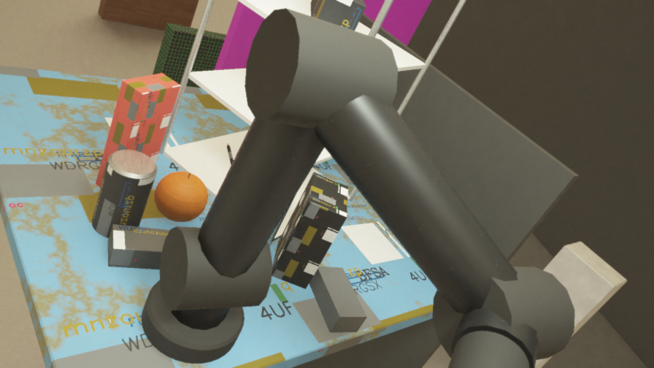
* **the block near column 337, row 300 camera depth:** 31.5 in.
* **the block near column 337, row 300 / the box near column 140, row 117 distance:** 16.0 in.
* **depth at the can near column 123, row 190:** 27.7 in.
